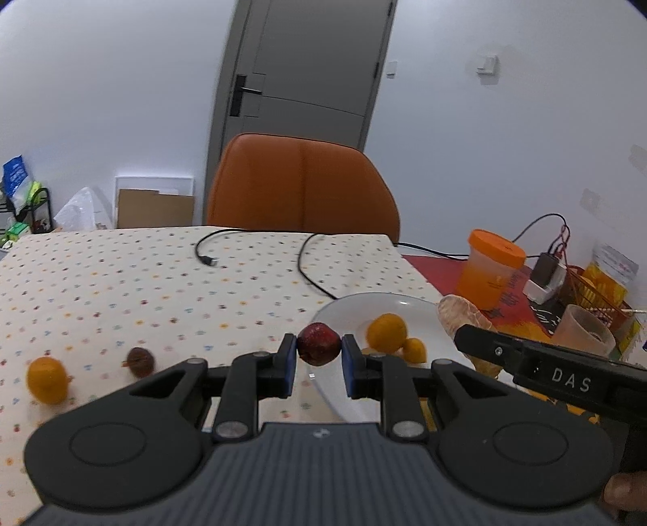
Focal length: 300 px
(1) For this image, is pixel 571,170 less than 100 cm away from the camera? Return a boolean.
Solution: True
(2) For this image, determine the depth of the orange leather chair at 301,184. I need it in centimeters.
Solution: 66.4 cm.
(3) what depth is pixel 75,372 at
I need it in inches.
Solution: 7.2 in.
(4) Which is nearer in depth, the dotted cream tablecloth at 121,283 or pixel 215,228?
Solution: The dotted cream tablecloth at 121,283.
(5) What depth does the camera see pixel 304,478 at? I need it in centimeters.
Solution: 4.5 cm.
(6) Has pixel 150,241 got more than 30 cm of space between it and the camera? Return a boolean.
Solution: True
